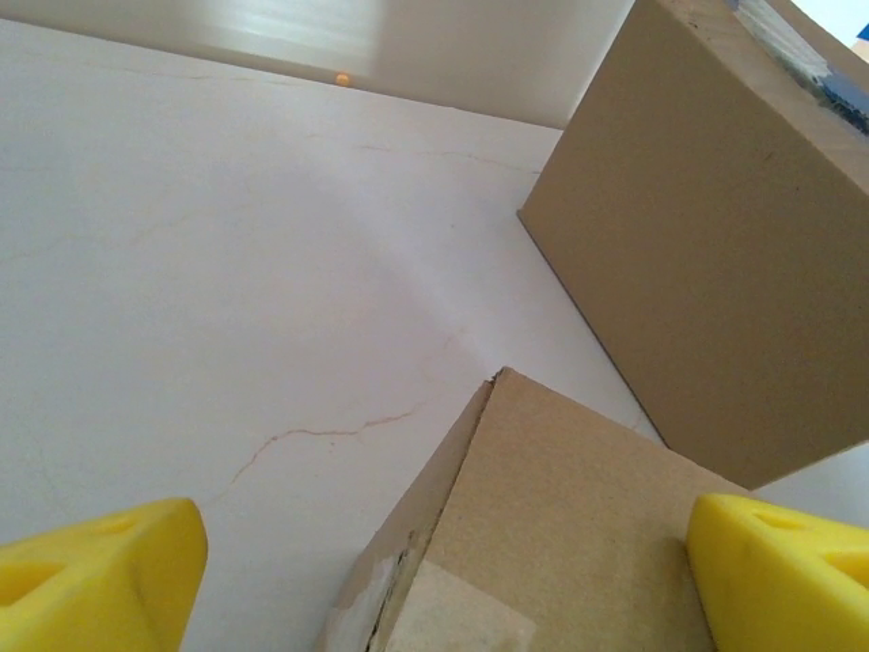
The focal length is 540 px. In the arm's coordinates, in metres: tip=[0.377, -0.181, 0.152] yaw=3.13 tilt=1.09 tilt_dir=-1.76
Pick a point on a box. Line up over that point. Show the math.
Box: pixel (557, 516)
Going straight down, the gripper lands at: (444, 524)
Gap right in the image ≈ 0.018 m
Gap up in the image ≈ 0.000 m
Image right, in the arm's axes = (cos(yaw), sin(yaw)) = (cos(3.13), sin(3.13)) = (-1.000, 0.012)
Image up, in the arm's axes = (-sin(yaw), cos(yaw)) = (-0.012, -1.000)
Move = gap right * image right + gap up * image up = 0.018 * (-1.000, 0.012) + 0.000 * (-0.012, -1.000) = (-0.018, 0.000) m
Goal = tip + move = (0.377, -0.181) + (-0.018, 0.000) = (0.359, -0.181) m
Length of the move = sqrt((-0.018)^2 + 0.000^2) = 0.018 m
Lined up already (within 0.02 m)? 0.018 < 0.02, so yes
